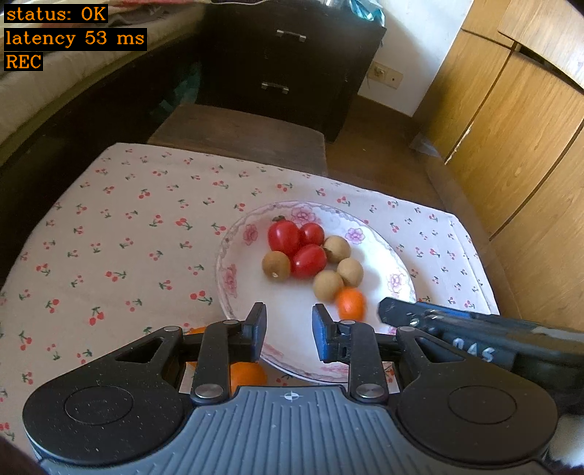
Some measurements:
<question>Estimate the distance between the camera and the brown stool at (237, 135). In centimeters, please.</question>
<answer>Relative to the camera, the brown stool at (237, 135) sits at a depth of 39.3cm.</answer>
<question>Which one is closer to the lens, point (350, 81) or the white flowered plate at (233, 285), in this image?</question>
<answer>Of point (350, 81) and the white flowered plate at (233, 285), the one in front from the camera's view is the white flowered plate at (233, 285).</answer>
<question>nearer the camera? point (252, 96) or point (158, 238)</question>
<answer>Of point (252, 96) and point (158, 238), the camera is closer to point (158, 238).</answer>
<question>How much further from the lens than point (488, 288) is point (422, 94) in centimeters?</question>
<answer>From the viewpoint, point (422, 94) is farther than point (488, 288) by approximately 78.4cm.</answer>
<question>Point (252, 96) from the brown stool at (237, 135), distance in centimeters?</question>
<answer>Point (252, 96) and the brown stool at (237, 135) are 54.3cm apart.</answer>
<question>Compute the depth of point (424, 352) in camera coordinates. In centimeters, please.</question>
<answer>The z-distance from the camera to point (424, 352) is 8.0cm.</answer>
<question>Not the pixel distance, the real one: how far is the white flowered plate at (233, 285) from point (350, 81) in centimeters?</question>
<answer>The distance separating the white flowered plate at (233, 285) and point (350, 81) is roughly 84.4cm.</answer>
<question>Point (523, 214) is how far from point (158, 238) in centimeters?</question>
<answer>distance from point (158, 238) to point (523, 214) is roughly 86.5cm</answer>
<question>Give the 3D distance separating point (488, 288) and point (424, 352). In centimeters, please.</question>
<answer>Point (488, 288) and point (424, 352) sit about 34.4cm from each other.</answer>
